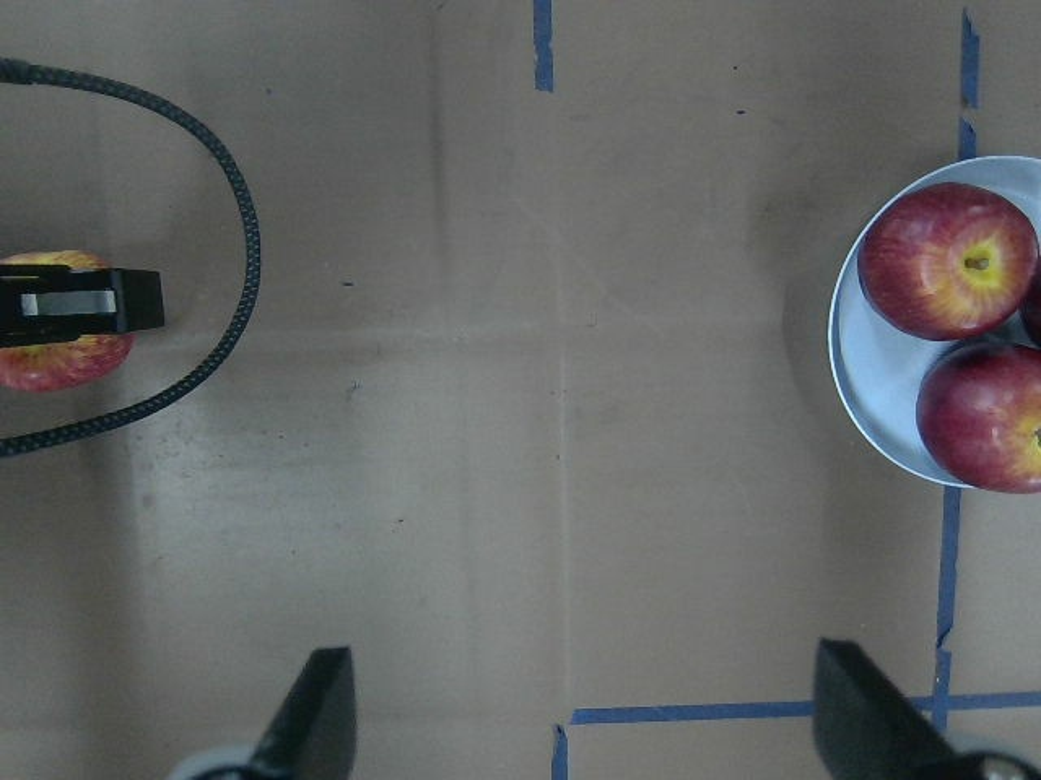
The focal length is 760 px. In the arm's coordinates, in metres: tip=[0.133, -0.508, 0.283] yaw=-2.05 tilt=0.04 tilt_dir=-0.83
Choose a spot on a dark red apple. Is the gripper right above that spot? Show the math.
Dark red apple: pixel (981, 394)
Spot straight below the gripper: (542, 457)
Error right in the image: about 0.221 m
Error up in the image: about 0.037 m
Image right, in the arm's axes = (cos(yaw), sin(yaw)) = (cos(-2.05), sin(-2.05)) = (-0.461, -0.887)
Image up, in the arm's axes = (-sin(yaw), cos(yaw)) = (0.887, -0.461)
Move = error right * image right + error up * image up = 0.221 * (-0.461, -0.887) + 0.037 * (0.887, -0.461) = (-0.069, -0.213) m
Target = tip + move = (0.133, -0.508) + (-0.069, -0.213) = (0.064, -0.721) m
Distance to move = sqrt((-0.069)^2 + (-0.213)^2) = 0.224 m
Lined up (within 0.02 m)? 0.224 >= 0.02, so no
